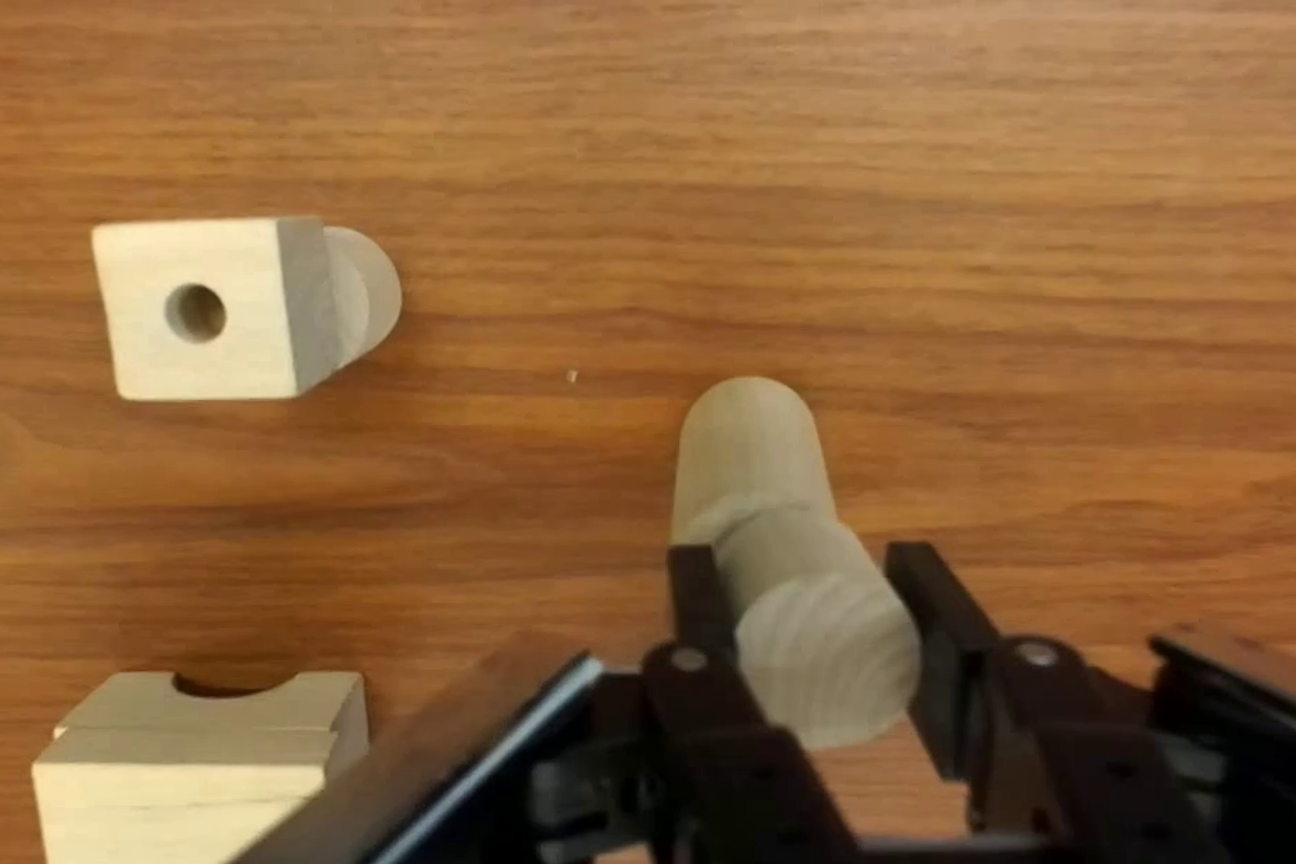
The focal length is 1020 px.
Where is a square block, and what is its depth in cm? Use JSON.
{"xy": [214, 282], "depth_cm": 17.3}
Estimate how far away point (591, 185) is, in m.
0.223
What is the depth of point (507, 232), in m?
0.226
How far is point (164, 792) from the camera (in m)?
0.215
